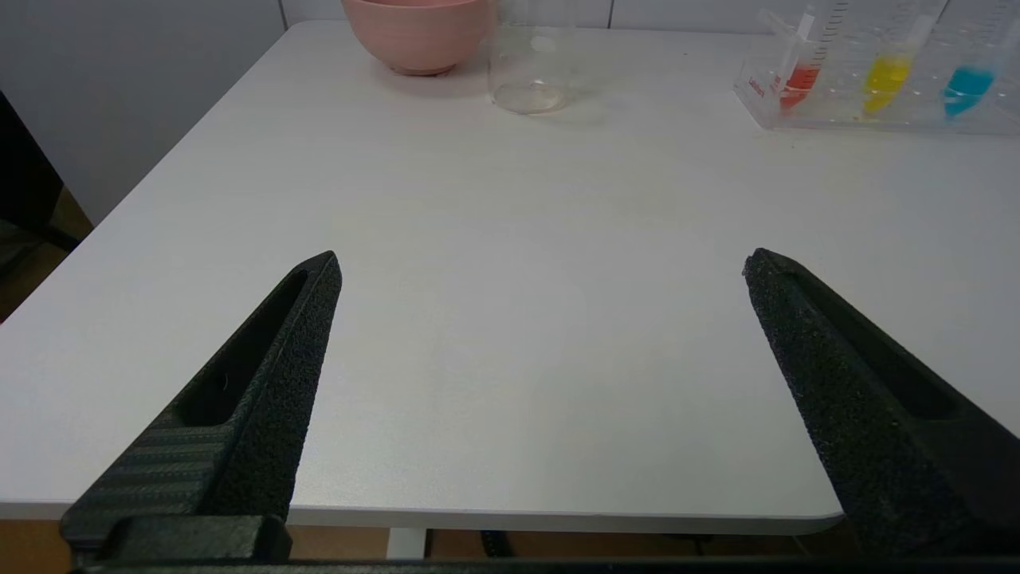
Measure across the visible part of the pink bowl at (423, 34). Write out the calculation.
Physical span ≈ 11.7 cm
Opposite edges: (358, 37), (482, 37)
Apparent span = 482 - 358 = 124 px
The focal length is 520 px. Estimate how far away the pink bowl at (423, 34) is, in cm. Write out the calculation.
Distance = focal length × physical span / apparent span = 520 × 11.7 / 124 = 49.1 cm
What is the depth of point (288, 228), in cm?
33.9
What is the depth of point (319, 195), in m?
0.366
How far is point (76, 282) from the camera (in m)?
0.302
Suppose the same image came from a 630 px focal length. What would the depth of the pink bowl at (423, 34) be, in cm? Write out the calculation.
Distance = focal length × physical span / apparent span = 630 × 11.7 / 124 = 59.4 cm
